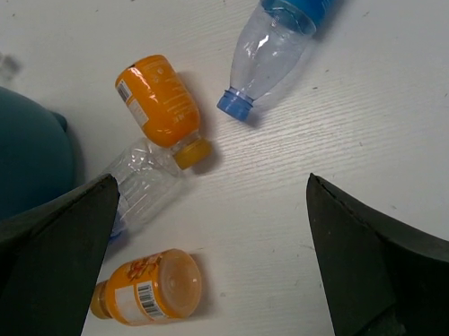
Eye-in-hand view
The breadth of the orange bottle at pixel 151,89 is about 2 in.
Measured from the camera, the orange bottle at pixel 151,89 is 14 in away.
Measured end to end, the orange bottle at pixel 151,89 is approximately 5 in.
